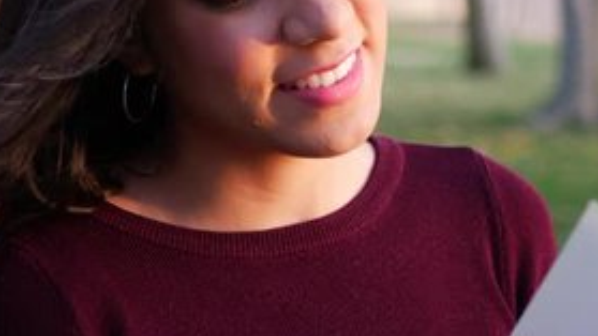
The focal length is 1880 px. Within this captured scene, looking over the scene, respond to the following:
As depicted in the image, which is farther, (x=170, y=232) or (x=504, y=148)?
(x=504, y=148)

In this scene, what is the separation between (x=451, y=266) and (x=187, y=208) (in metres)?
0.27

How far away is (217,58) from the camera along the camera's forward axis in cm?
175

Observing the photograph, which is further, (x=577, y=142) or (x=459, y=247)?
(x=577, y=142)

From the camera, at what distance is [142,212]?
1833mm

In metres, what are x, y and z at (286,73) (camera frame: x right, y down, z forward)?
(-0.01, -0.09, 1.72)

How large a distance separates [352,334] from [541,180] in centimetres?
958

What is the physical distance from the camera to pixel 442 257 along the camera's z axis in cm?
189

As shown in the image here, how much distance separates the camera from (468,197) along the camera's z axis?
196 centimetres

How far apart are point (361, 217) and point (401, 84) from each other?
1935cm

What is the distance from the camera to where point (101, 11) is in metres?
1.76

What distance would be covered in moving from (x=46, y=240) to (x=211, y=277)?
0.16 metres

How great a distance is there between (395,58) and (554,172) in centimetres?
1590

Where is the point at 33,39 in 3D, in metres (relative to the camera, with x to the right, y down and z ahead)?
(-0.26, -0.12, 1.82)

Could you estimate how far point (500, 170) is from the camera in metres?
2.02

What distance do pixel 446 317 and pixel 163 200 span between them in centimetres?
30

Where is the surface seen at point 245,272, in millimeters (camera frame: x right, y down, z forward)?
(-51, 100, 1791)

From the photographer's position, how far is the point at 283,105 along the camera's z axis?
173cm

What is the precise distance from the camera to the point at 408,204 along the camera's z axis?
1926 mm

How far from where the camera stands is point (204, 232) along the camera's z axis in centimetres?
181
